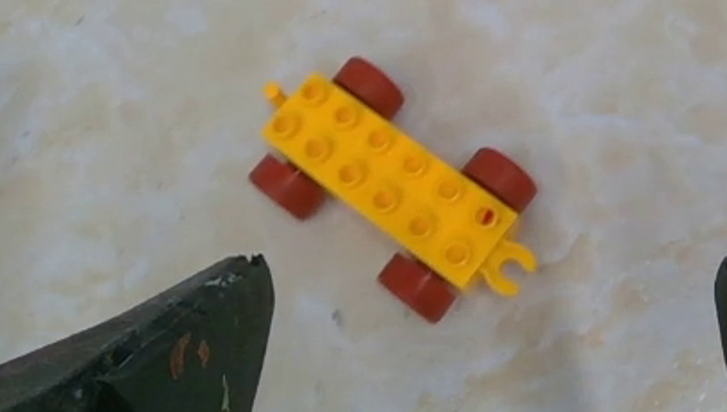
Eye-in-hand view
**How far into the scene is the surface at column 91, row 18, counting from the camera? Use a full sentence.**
The range from the camera to the surface at column 91, row 18 is 36.1 cm.

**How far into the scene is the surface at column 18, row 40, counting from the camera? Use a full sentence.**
The range from the camera to the surface at column 18, row 40 is 36.6 cm.

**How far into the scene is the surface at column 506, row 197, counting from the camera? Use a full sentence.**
The range from the camera to the surface at column 506, row 197 is 26.7 cm.

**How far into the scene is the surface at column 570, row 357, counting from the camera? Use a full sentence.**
The range from the camera to the surface at column 570, row 357 is 26.8 cm.

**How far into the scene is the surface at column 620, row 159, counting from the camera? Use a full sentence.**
The range from the camera to the surface at column 620, row 159 is 28.3 cm.

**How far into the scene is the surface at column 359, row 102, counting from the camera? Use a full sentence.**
The range from the camera to the surface at column 359, row 102 is 29.5 cm.

